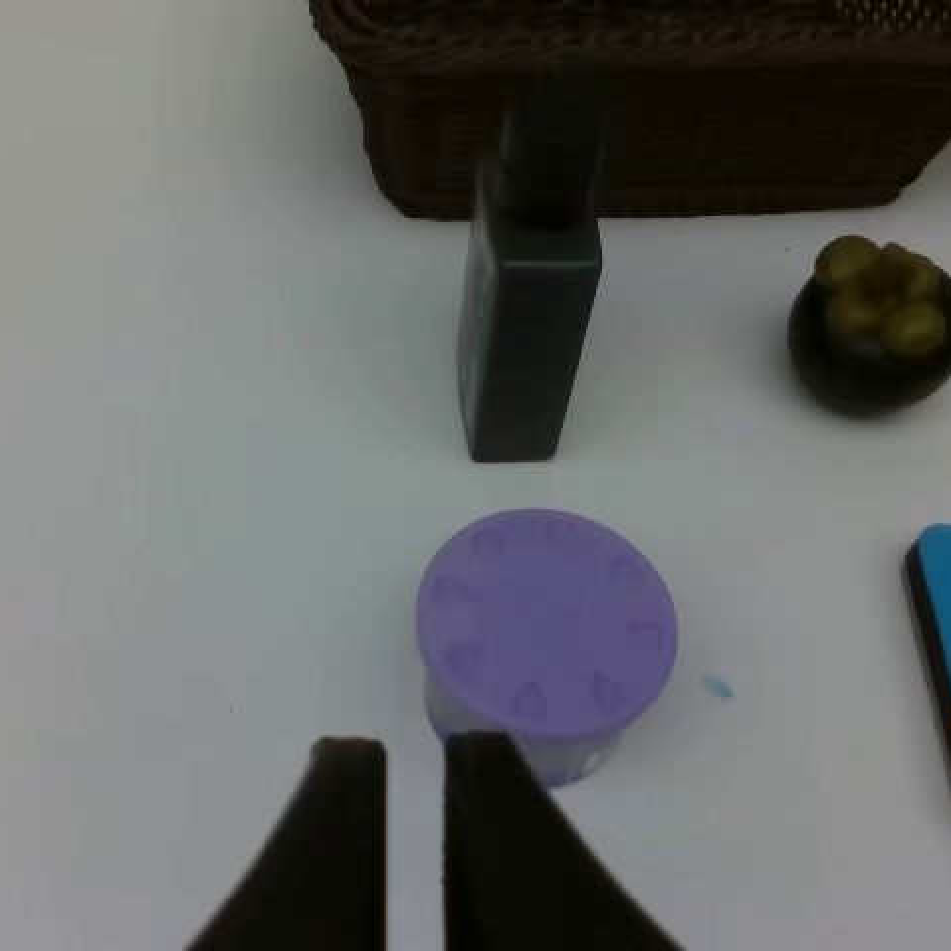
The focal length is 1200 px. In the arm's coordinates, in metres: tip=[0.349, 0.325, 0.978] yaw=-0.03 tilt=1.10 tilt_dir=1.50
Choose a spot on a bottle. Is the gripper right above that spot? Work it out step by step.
Bottle: pixel (533, 272)
Spot straight below the gripper: below the image
Error right in the image ≈ 0.053 m
Error up in the image ≈ 0.230 m
Image right, in the arm's axes = (cos(yaw), sin(yaw)) = (cos(-0.03), sin(-0.03)) = (1.000, -0.030)
Image up, in the arm's axes = (-sin(yaw), cos(yaw)) = (0.030, 1.000)
Move = error right · image right + error up · image up = 0.053 · (1.000, -0.030) + 0.230 · (0.030, 1.000) = (0.060, 0.228) m
Target = tip + move = (0.349, 0.325) + (0.060, 0.228) = (0.409, 0.553) m
Distance to move = √(0.060² + 0.228²) = 0.236 m
Lined up (within 0.02 m)? 0.236 ≥ 0.02, so no
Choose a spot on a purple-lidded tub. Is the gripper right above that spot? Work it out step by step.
Purple-lidded tub: pixel (545, 623)
Spot straight below the gripper: below the image
Error right in the image ≈ 0.058 m
Error up in the image ≈ 0.137 m
Image right, in the arm's axes = (cos(yaw), sin(yaw)) = (cos(-0.03), sin(-0.03)) = (1.000, -0.030)
Image up, in the arm's axes = (-sin(yaw), cos(yaw)) = (0.030, 1.000)
Move = error right · image right + error up · image up = 0.058 · (1.000, -0.030) + 0.137 · (0.030, 1.000) = (0.062, 0.135) m
Target = tip + move = (0.349, 0.325) + (0.062, 0.135) = (0.411, 0.460) m
Distance to move = √(0.062² + 0.135²) = 0.149 m
Lined up (within 0.02 m)? 0.149 ≥ 0.02, so no
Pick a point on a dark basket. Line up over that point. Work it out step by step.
Dark basket: pixel (749, 107)
Spot straight below the gripper: below the image
Error right in the image ≈ 0.151 m
Error up in the image ≈ 0.352 m
Image right, in the arm's axes = (cos(yaw), sin(yaw)) = (cos(-0.03), sin(-0.03)) = (1.000, -0.030)
Image up, in the arm's axes = (-sin(yaw), cos(yaw)) = (0.030, 1.000)
Move = error right · image right + error up · image up = 0.151 · (1.000, -0.030) + 0.352 · (0.030, 1.000) = (0.162, 0.347) m
Target = tip + move = (0.349, 0.325) + (0.162, 0.347) = (0.511, 0.672) m
Distance to move = √(0.162² + 0.347²) = 0.383 m
Lined up already (within 0.02 m)? 0.383 ≥ 0.02, so no
